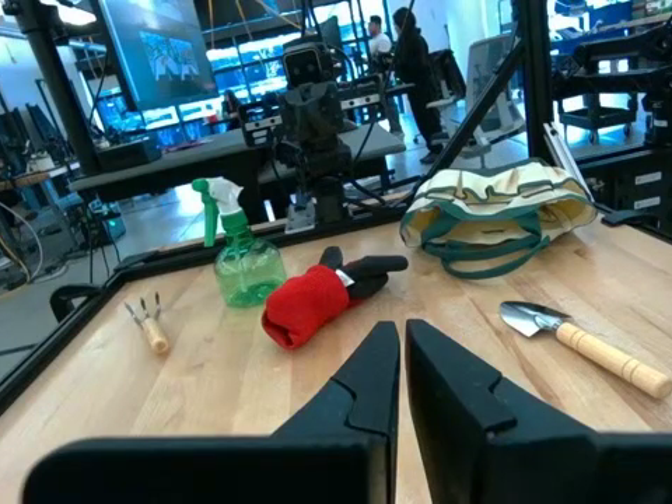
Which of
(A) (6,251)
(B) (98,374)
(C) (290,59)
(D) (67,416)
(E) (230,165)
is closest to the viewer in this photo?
(D) (67,416)

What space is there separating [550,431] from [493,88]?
29.09 inches

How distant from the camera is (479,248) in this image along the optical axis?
53.0 cm

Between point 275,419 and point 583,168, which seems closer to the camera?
point 275,419

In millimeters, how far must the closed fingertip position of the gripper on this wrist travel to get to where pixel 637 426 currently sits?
260

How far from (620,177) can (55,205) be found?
15.727 feet

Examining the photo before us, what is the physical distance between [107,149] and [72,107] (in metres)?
0.121

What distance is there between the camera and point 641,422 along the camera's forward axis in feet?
0.916

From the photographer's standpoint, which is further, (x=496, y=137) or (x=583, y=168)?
(x=496, y=137)

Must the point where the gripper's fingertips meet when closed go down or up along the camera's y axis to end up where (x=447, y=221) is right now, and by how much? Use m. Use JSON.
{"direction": "up", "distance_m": 0.057}

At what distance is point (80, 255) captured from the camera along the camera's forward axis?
4416 millimetres

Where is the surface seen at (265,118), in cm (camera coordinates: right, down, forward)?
(-9.2, -17.6, 60.1)

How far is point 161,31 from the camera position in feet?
3.869

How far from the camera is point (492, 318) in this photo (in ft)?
1.402

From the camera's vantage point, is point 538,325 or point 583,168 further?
point 583,168

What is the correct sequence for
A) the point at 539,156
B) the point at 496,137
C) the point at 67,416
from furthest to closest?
the point at 496,137 > the point at 539,156 > the point at 67,416

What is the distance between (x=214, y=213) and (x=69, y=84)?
0.795 m

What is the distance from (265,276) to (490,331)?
0.289 metres

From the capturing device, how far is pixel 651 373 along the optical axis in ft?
0.955

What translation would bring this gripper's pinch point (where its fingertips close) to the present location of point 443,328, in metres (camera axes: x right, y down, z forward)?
(0.089, 0.053, 0.323)

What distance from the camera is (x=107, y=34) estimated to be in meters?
0.924

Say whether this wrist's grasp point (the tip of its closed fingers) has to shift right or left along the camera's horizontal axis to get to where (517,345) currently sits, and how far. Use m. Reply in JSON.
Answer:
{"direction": "right", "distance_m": 0.141}

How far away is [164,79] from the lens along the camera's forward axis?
1133 mm

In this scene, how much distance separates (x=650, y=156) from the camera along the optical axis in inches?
29.01

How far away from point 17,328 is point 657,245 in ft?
12.113

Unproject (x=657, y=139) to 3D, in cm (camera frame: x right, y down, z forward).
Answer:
(55.7, -19.5, 75.9)

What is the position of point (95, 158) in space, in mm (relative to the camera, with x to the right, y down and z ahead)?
(-577, -224, 1111)
